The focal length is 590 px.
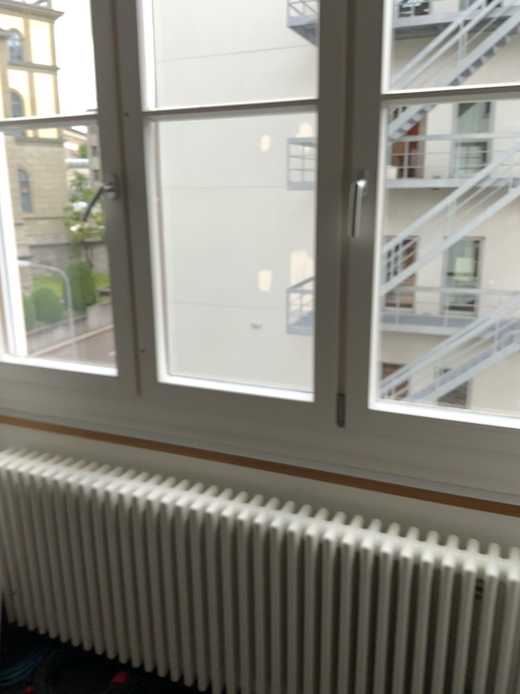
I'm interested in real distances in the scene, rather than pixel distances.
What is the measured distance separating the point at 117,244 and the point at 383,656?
1.28m

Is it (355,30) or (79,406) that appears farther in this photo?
(79,406)

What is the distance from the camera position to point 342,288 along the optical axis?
145 cm

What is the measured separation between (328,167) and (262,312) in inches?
90.6

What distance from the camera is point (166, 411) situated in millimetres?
1767

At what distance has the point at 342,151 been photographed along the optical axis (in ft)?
4.41

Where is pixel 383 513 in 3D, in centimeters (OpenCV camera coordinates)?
(31, 42, 151)

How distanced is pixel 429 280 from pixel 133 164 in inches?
146

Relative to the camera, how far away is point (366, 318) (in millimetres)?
1437

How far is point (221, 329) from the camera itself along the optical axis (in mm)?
3701

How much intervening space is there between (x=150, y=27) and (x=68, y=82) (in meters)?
0.95

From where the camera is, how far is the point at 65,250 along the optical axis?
7.79 ft

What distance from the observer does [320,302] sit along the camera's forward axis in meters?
1.50

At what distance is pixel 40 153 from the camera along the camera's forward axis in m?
2.17

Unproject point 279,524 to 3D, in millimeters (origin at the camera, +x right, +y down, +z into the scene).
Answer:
(49, 449, 1505)

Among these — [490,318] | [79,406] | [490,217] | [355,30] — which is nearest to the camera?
[355,30]

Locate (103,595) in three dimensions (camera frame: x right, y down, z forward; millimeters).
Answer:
(-480, 762, 1823)

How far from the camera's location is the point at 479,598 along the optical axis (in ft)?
4.59

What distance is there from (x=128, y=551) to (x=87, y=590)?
24 cm

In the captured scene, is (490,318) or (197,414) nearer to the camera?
(197,414)

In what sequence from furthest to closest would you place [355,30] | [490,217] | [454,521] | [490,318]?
1. [490,318]
2. [490,217]
3. [454,521]
4. [355,30]

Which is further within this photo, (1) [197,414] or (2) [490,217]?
(2) [490,217]

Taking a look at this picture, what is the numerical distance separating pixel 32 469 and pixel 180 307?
1.94m
